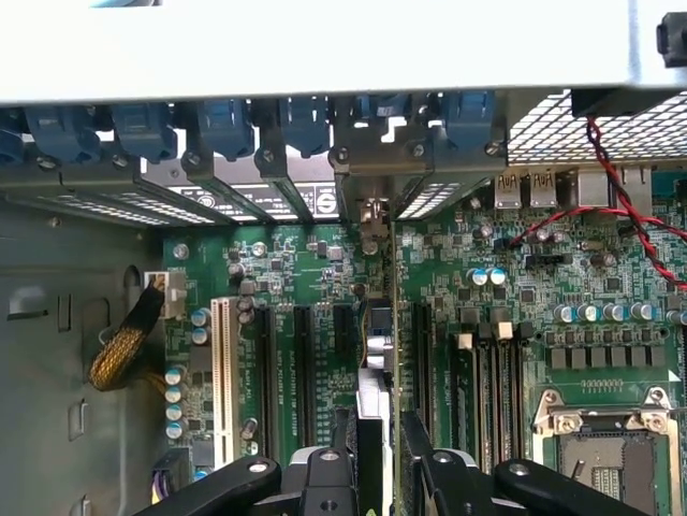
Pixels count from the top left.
[INFO] closest to lens, the green motherboard at (312, 270) or the surface at (644, 62): the surface at (644, 62)
[INFO] camera proximity the surface at (478, 97) vs the gpu at (375, 371): the surface at (478, 97)
[INFO] more distant: the surface at (160, 383) or the surface at (642, 106): the surface at (160, 383)
[INFO] the surface at (240, 115) camera distance: 101 millimetres
